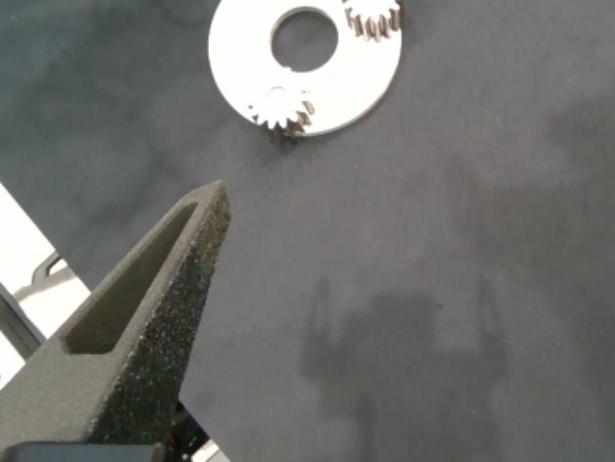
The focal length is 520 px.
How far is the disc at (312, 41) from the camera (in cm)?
37.6
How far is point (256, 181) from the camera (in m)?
0.358
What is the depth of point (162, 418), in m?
0.088
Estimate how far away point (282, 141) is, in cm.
36.1
